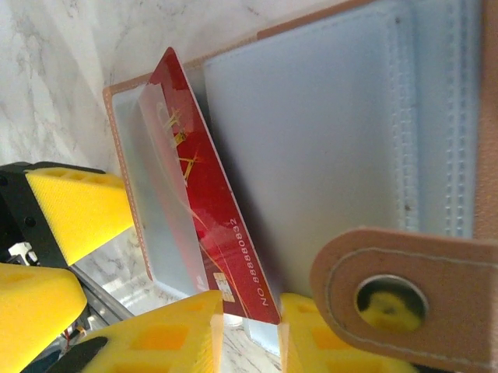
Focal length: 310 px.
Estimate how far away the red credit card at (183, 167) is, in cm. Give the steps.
True size ≈ 8.5 cm
Edge pixels: (149, 79), (242, 315)
Apparent size = √((242 − 149)² + (315 − 79)²) = 254 px
Depth = focal length × true size / apparent size = 310 × 8.5 / 254 = 10.4 cm
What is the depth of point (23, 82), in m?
0.28
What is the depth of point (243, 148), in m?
0.09
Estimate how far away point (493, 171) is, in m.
0.05
